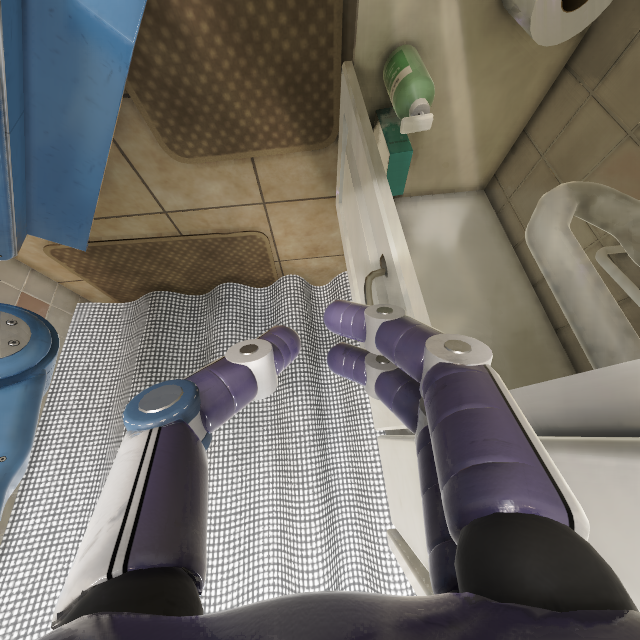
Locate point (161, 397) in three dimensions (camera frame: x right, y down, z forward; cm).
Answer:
(-4.8, 2.3, 7.8)

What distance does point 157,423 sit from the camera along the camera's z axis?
70mm

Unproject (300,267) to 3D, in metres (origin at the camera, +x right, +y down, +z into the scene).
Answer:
(-0.085, -0.229, 1.133)

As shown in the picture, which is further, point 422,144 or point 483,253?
point 483,253

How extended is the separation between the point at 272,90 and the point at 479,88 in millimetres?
401

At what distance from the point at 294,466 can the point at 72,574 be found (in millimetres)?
853

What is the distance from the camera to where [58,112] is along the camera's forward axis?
0.38m

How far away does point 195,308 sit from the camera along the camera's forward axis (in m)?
1.10

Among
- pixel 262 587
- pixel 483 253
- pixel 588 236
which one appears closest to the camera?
pixel 588 236

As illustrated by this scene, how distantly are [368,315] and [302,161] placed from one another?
0.73 metres

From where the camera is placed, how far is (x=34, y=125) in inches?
15.52

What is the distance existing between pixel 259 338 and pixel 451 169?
724 mm

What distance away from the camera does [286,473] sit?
2.652 ft

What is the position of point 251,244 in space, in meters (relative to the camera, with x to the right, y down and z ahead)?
(-0.252, -0.278, 0.957)

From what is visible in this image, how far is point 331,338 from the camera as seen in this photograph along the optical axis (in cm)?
105.7

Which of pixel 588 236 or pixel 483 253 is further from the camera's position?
pixel 483 253

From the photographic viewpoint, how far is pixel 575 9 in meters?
0.33

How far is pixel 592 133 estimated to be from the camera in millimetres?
432

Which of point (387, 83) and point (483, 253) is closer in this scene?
point (387, 83)

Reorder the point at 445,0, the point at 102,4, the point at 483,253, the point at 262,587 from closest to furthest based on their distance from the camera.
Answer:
the point at 102,4 < the point at 445,0 < the point at 483,253 < the point at 262,587

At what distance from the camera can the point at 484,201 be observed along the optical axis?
68.0cm

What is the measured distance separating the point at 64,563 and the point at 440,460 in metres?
1.26
